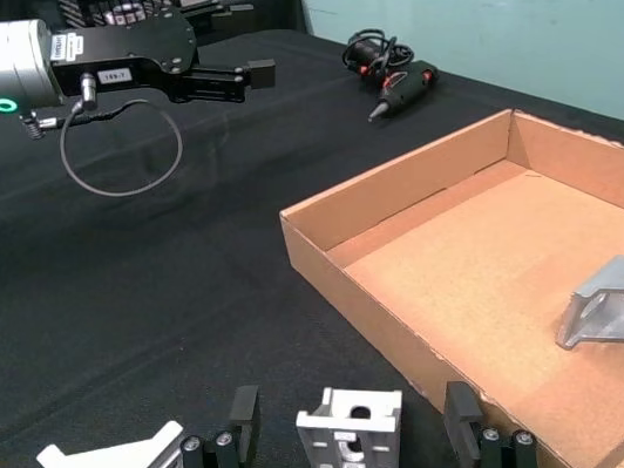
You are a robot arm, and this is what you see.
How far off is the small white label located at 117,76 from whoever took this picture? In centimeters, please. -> 32.2 centimeters
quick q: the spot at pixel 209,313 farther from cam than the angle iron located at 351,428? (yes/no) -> yes
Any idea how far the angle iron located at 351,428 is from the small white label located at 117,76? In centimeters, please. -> 28.4 centimeters
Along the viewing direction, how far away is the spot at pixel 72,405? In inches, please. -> 9.1 inches
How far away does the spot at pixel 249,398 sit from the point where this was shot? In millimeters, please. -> 149 millimeters
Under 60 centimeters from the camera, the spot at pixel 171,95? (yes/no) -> yes
